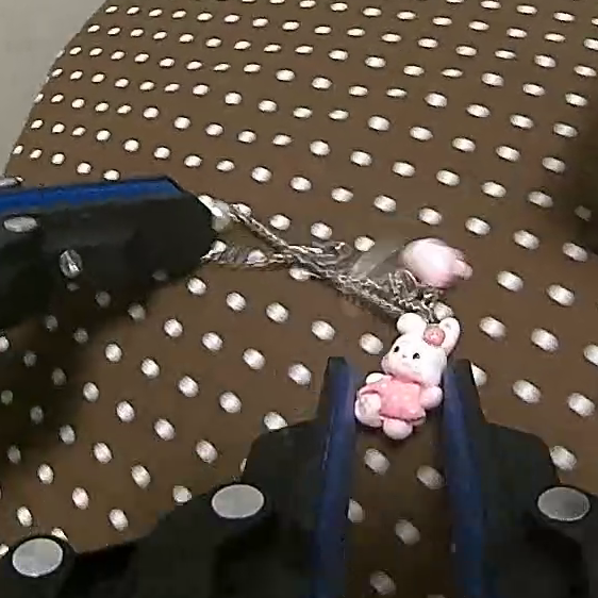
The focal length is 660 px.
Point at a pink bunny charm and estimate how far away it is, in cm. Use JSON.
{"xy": [393, 403], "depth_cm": 12.8}
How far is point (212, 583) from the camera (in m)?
0.063
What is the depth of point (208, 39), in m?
0.209
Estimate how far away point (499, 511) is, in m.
0.077
